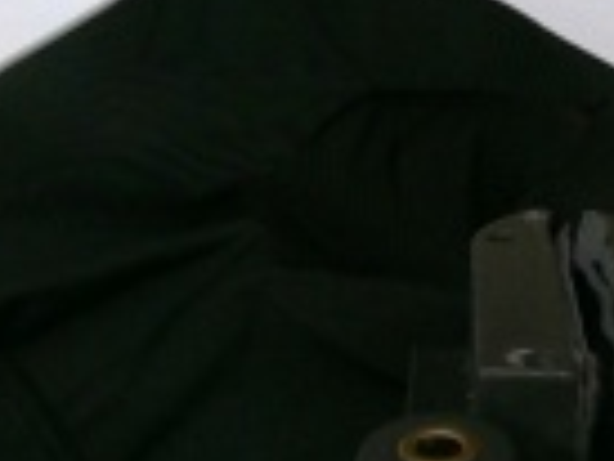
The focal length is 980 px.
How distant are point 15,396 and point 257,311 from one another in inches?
1.69

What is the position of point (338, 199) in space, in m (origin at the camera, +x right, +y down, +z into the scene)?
(0.006, -0.006, 0.184)

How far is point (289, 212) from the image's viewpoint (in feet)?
0.606

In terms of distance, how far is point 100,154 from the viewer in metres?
0.198

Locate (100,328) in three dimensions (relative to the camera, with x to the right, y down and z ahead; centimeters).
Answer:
(-3.5, 1.7, 18.0)

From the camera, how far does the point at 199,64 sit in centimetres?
20.9

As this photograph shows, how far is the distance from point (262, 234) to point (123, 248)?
25 millimetres

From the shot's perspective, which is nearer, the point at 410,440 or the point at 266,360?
the point at 410,440

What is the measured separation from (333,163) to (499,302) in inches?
4.10

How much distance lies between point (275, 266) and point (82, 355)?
0.036 m

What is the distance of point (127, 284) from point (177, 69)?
5.0 centimetres

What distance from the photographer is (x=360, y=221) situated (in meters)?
0.181

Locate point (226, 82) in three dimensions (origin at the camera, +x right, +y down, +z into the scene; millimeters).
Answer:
(-16, -30, 204)

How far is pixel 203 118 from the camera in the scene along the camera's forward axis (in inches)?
7.84

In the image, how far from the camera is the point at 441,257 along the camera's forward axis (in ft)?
0.575

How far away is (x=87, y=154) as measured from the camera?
0.652 ft

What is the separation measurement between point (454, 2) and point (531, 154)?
4.1 cm

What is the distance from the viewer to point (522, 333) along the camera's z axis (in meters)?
0.081

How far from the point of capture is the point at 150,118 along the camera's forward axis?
0.660 ft
